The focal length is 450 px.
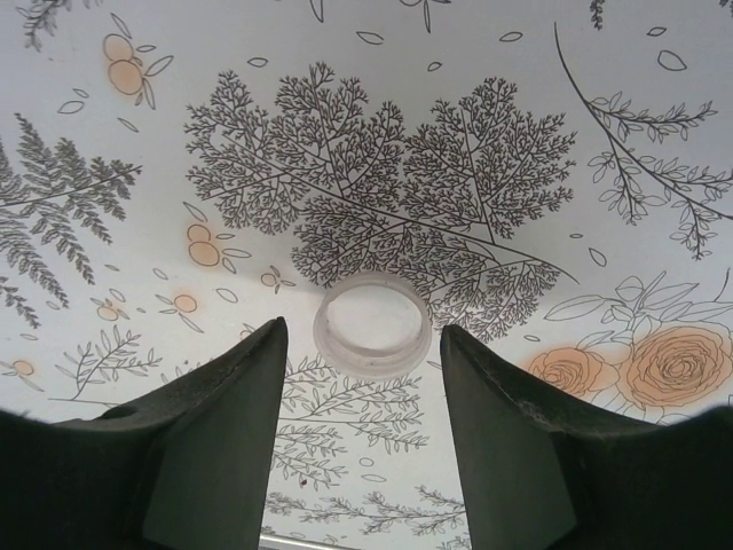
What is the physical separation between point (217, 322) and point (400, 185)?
8.9cm

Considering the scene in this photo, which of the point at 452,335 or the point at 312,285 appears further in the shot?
the point at 312,285

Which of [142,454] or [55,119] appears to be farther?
[55,119]

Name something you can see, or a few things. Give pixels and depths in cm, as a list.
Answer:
- white cap [373,321]: 16.8 cm

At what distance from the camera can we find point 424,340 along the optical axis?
17.0 cm

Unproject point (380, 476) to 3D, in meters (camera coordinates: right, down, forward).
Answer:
(0.006, 0.094, 0.209)

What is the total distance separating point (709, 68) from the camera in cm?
12.1

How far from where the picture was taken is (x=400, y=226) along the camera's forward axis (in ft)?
0.49

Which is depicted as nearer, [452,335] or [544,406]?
[544,406]

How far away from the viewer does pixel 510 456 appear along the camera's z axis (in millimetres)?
76

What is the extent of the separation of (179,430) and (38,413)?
0.20 metres

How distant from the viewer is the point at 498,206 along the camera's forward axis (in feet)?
0.47

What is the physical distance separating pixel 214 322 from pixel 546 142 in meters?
0.13

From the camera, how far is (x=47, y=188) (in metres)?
0.15

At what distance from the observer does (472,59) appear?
124 mm

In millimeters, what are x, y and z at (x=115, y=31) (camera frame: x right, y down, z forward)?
(-73, -70, 128)

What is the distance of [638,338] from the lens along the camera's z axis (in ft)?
0.53

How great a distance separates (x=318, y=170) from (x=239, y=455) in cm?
8.7
